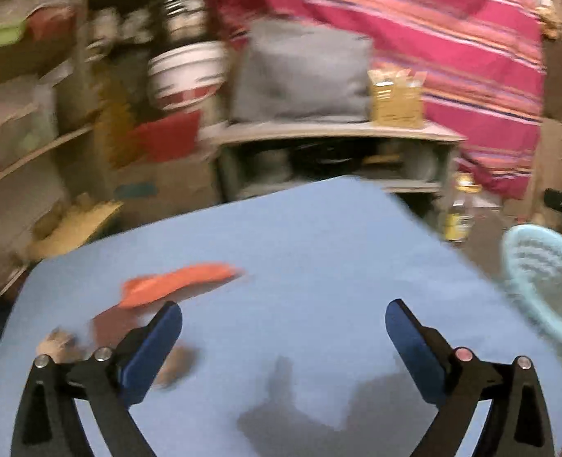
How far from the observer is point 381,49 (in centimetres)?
76.8

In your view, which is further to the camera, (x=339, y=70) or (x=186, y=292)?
(x=339, y=70)

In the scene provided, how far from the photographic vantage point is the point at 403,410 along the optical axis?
0.459ft

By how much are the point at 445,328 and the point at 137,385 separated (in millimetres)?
247

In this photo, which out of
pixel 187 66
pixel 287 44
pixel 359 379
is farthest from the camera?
pixel 187 66

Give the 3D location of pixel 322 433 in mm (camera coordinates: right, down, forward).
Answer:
(30, 149, 138)

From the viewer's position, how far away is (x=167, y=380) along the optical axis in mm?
182

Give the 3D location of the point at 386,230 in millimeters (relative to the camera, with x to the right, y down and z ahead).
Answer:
(149, 2, 337)

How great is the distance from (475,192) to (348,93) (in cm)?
71.4

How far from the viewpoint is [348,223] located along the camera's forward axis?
0.363 meters

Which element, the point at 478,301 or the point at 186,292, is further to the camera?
the point at 186,292

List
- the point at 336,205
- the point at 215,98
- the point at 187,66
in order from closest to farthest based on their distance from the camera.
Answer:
the point at 336,205, the point at 187,66, the point at 215,98

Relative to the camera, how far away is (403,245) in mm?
304

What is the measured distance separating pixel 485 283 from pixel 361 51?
0.708 m

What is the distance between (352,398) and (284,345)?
3.10 inches

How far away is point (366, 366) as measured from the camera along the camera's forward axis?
0.594 ft

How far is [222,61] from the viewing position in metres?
0.788

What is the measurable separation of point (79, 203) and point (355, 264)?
788mm

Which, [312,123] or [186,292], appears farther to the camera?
[312,123]

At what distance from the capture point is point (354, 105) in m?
0.687

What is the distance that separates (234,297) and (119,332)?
0.139 metres

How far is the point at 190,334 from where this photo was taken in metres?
0.227

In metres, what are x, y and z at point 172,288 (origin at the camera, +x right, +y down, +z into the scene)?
(-0.122, 0.068, 0.261)
